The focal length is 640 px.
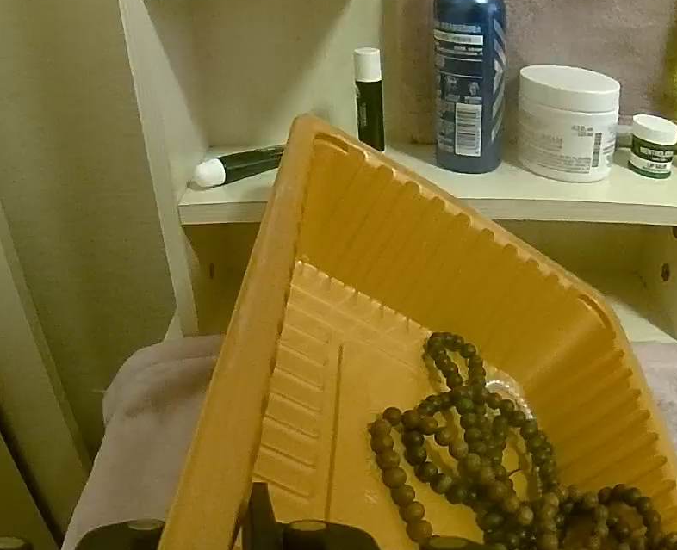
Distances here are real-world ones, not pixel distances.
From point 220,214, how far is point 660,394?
0.912 ft

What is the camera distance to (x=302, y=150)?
0.268 metres

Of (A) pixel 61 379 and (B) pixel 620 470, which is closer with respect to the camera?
(B) pixel 620 470

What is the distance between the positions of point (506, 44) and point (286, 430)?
9.97 inches

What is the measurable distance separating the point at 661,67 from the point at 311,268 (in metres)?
0.278

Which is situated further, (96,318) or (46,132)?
(96,318)

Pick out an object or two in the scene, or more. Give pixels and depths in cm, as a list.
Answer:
- orange tray [429,243]: 32.8 cm

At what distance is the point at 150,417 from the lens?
0.334 meters

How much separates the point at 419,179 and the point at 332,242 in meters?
0.055

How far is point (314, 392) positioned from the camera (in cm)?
24.9

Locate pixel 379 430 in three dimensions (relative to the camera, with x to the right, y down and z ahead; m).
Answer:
(0.017, 0.062, 0.250)

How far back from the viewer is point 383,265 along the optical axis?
329 millimetres

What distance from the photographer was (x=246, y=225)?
388 mm

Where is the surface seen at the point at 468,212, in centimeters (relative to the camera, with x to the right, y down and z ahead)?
(6.8, -3.3, 32.7)

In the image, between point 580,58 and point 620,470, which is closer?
point 620,470

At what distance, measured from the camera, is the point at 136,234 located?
1.540 feet

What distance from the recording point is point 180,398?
34.5 centimetres

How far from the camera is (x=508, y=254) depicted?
33.4cm
